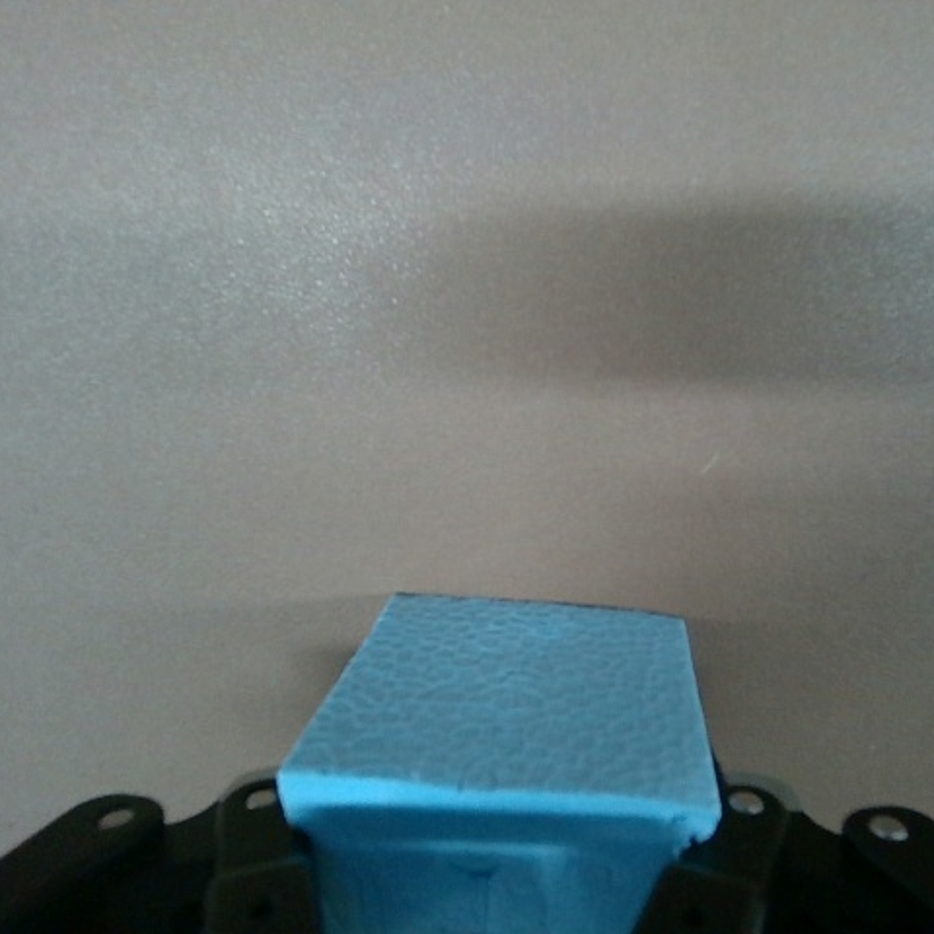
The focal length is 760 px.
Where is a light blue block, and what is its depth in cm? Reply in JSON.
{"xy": [499, 773], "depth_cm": 10.5}
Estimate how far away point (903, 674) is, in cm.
15.1
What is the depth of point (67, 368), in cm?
14.1
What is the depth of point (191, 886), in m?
0.10
